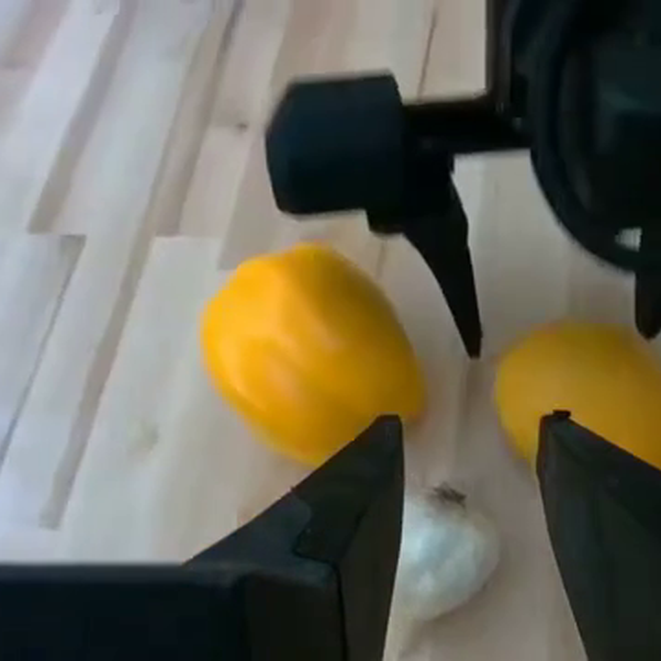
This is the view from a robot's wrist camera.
**Question:** If the garlic seen at x=447, y=559 were turned to face the yellow pepper seen at x=305, y=342, would it be facing to the right or left in the photo? Answer in JSON.
**Answer:** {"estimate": "left"}

**Question:** In a per-half count of items, which half's total, right or left, does the garlic seen at x=447, y=559 add to? Answer in JSON.
**Answer:** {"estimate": "right"}

**Question:** Sweeping right in the camera image, does the gripper travel away from or toward the yellow pepper seen at x=305, y=342? Answer in JSON.
**Answer:** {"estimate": "away from"}

